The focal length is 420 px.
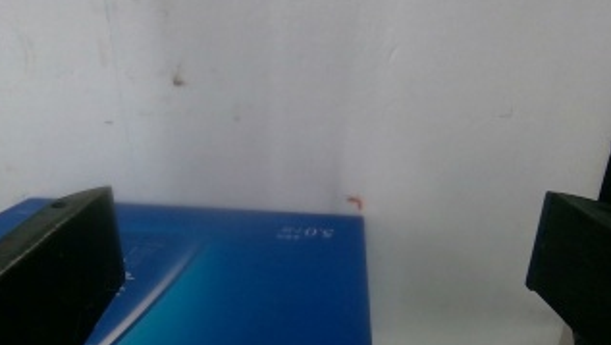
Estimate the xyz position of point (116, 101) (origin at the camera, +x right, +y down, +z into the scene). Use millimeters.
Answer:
(-123, -46, 267)

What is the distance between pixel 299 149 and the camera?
268 mm

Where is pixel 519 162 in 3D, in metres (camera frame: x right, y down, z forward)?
(0.129, -0.006, 0.260)

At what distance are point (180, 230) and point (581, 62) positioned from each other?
0.813 ft

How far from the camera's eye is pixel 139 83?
26.2 centimetres

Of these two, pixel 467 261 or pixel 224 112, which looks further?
pixel 467 261

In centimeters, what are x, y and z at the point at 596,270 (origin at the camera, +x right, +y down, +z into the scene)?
(5.2, 1.8, 7.6)

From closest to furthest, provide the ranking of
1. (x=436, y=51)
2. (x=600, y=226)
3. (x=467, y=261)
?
(x=600, y=226), (x=436, y=51), (x=467, y=261)

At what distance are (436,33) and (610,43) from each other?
0.298ft

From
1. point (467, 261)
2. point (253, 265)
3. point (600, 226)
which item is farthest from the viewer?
point (467, 261)

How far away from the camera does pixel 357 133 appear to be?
26.2 cm

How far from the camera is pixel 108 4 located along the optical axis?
0.25 m

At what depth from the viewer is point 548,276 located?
89mm

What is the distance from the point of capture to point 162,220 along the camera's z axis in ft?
0.87

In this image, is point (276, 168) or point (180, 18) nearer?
point (180, 18)

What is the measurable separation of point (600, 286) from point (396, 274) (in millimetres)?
224

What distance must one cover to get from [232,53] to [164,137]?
7.2 cm

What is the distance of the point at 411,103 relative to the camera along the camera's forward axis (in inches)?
9.97

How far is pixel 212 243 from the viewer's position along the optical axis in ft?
0.78

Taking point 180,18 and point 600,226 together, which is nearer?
point 600,226

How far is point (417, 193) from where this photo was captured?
27.2 centimetres

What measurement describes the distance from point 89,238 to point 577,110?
26.3cm

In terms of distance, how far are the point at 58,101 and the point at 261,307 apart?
0.656 feet
